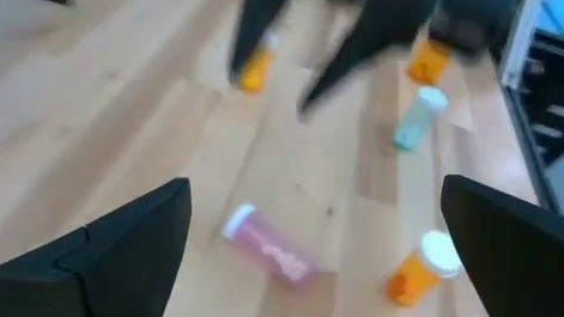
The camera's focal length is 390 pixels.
Which is horizontally closer to the right edge of the image, the small orange bottle at pixel (429, 61) or the pink bottle at pixel (248, 230)? Answer: the small orange bottle
Which way do you tap the small orange bottle at pixel (429, 61), right or left in this view, to close the gap between it and the pink bottle at pixel (248, 230)? Answer: left
Using screen coordinates where y increases downward, is the dy needed to move a cursor from the white cap at pixel (440, 256) to the small orange bottle at pixel (429, 61) negative or positive? Answer: negative
